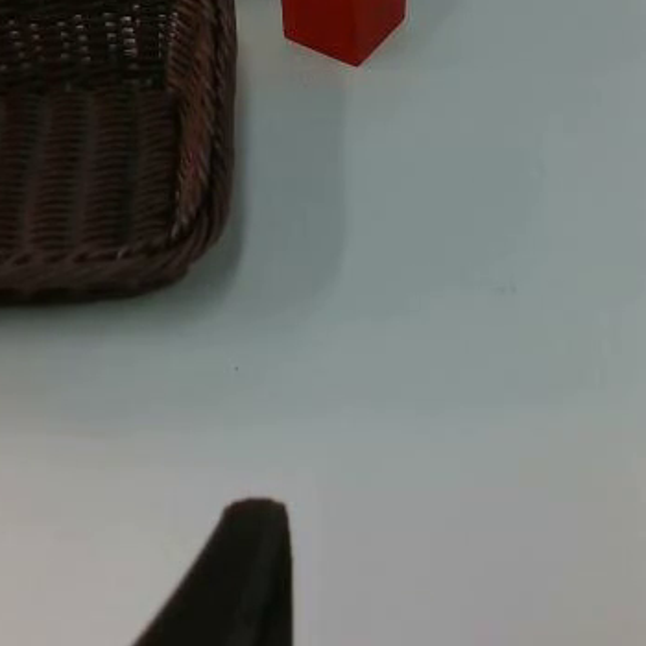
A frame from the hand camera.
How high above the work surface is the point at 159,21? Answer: About 43 millimeters.
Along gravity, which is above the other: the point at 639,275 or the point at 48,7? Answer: The point at 48,7.
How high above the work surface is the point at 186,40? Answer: About 44 millimeters.
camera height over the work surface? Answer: About 385 millimeters.
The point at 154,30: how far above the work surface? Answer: About 39 millimeters.
